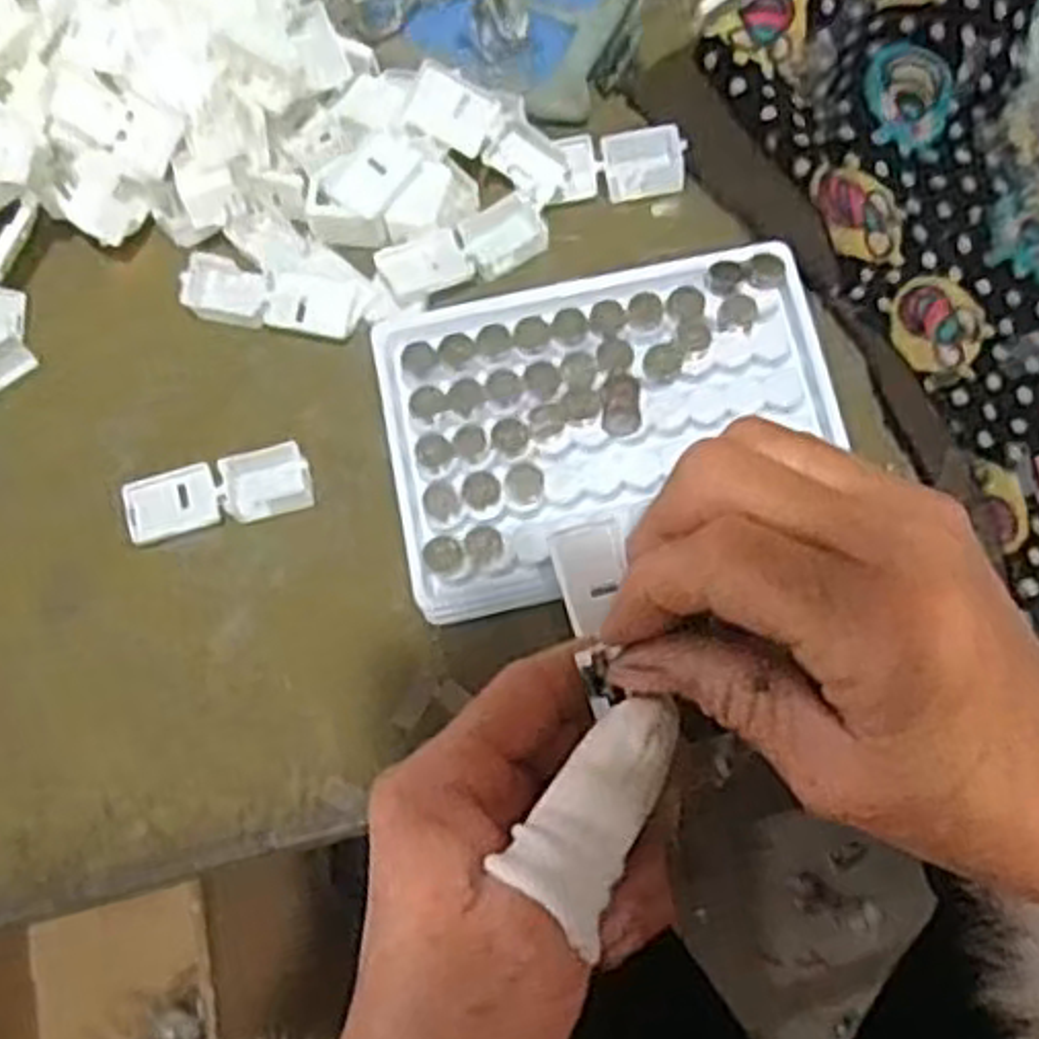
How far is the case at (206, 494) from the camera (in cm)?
36.2
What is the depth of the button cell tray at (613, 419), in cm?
35.3
